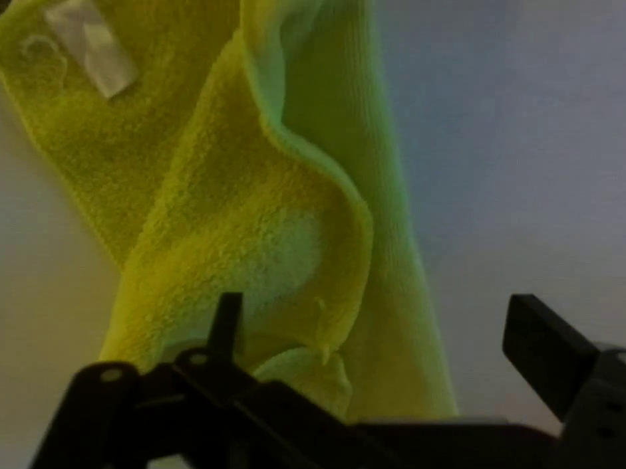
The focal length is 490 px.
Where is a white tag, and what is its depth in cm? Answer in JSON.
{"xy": [93, 50], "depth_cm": 19.3}
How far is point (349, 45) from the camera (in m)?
0.19
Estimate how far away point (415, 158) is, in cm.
22.5
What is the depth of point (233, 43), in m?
0.19
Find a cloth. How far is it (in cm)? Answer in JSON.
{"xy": [255, 220], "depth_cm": 20.3}
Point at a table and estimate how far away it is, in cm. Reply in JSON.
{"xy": [521, 133], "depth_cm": 22.3}
